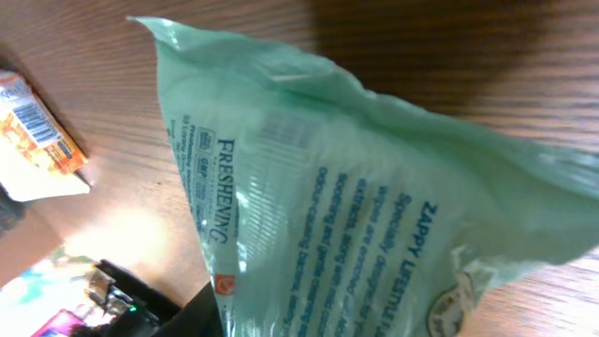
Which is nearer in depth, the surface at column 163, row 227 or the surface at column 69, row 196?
the surface at column 163, row 227
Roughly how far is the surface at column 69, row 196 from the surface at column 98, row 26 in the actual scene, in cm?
36.1 cm
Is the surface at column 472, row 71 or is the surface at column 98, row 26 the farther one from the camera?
the surface at column 98, row 26
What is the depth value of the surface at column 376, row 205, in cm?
5.6 cm
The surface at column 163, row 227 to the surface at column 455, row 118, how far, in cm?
24.2 cm
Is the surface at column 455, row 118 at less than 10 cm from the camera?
yes
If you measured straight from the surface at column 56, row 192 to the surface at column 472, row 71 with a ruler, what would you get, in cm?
35.3 cm
